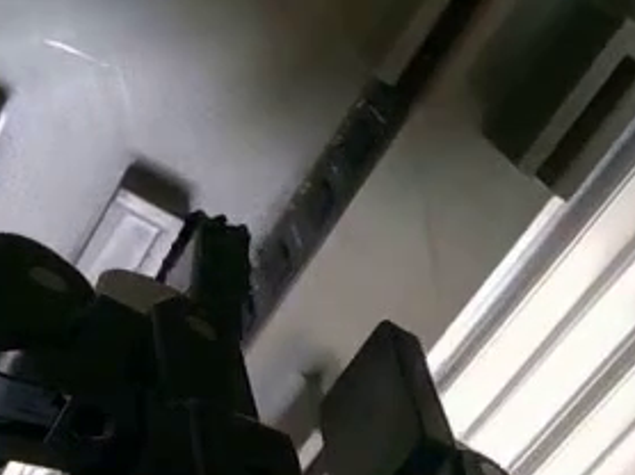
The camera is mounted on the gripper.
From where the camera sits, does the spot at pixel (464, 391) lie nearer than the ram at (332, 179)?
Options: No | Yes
No

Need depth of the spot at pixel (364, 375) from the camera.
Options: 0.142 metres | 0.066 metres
0.142 metres

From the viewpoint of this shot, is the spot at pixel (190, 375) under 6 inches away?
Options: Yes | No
Yes

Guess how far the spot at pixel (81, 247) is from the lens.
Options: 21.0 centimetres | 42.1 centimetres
21.0 centimetres

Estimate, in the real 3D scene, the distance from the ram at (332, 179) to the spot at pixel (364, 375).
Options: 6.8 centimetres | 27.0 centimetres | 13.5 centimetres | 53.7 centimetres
6.8 centimetres

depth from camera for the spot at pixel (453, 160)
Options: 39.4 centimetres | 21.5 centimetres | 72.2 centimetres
21.5 centimetres

